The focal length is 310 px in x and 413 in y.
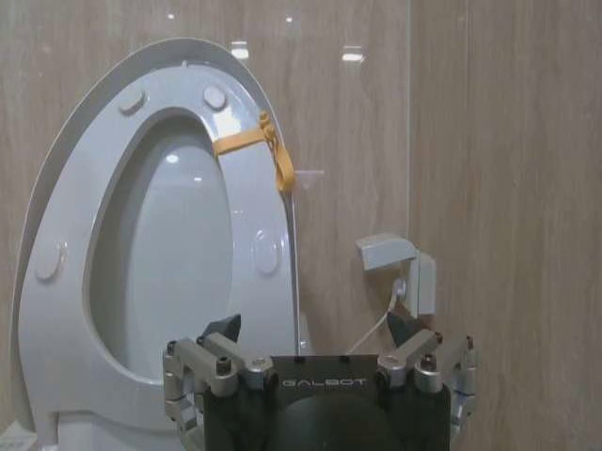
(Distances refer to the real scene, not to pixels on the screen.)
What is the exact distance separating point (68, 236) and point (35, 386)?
159 mm

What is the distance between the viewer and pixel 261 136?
1.477 feet

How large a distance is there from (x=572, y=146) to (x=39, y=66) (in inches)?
41.13

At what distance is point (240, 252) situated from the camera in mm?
411

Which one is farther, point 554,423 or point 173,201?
point 173,201

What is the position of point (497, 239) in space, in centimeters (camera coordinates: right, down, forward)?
(28.4, 1.2, 44.4)

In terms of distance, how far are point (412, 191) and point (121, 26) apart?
76.2 centimetres

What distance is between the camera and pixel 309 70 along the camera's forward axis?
0.73m

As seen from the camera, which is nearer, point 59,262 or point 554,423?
point 554,423

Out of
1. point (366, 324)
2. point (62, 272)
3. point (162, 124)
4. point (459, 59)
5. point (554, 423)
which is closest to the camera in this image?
point (554, 423)

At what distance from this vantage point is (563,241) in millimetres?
333

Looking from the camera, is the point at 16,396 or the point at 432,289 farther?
the point at 432,289

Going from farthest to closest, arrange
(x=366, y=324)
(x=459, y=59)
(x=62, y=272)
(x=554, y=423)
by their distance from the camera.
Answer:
(x=366, y=324) → (x=459, y=59) → (x=62, y=272) → (x=554, y=423)

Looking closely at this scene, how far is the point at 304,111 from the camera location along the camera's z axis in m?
0.72

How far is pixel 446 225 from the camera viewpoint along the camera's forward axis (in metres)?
0.59

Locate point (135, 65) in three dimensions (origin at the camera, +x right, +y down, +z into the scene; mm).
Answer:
(-287, -209, 515)

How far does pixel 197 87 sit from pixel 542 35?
0.48 metres

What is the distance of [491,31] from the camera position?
1.548ft

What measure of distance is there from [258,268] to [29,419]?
365 mm

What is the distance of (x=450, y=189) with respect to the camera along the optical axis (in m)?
0.58

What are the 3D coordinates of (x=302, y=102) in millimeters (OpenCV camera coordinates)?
(-4, -224, 723)

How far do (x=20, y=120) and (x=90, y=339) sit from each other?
600 millimetres

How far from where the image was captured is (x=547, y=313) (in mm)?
352
